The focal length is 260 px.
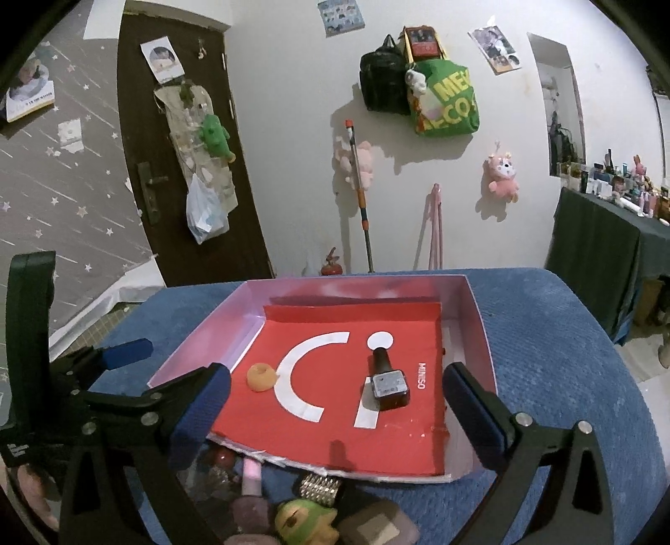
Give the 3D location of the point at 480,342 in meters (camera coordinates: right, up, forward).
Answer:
(0.132, -0.047, 0.205)

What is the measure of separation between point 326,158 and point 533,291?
121.5 cm

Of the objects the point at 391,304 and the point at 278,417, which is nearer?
the point at 278,417

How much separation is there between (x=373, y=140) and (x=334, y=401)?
1.26 m

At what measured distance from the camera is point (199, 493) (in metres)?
0.15

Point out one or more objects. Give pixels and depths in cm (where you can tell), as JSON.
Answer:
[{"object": "ring", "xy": [262, 376]}, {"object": "pink nail polish bottle", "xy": [251, 487], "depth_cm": 16.0}, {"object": "glittery strip", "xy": [320, 487], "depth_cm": 15.1}]

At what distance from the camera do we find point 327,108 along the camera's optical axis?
108.6 cm

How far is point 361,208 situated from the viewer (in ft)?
3.95

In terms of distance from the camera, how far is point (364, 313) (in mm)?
342

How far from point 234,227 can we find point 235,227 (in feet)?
0.06

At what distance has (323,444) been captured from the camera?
206mm

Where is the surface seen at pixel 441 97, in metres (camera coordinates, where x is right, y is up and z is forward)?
(0.452, 0.826, 0.794)

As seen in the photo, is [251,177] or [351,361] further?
[251,177]

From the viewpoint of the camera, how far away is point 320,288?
35.0 cm

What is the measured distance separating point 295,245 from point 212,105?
1016 millimetres

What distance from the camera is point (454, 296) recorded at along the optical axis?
0.976 ft

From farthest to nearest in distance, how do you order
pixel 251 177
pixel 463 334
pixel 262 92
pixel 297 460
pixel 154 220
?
pixel 251 177 → pixel 262 92 → pixel 154 220 → pixel 463 334 → pixel 297 460

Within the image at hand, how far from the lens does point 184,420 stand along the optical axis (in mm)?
64
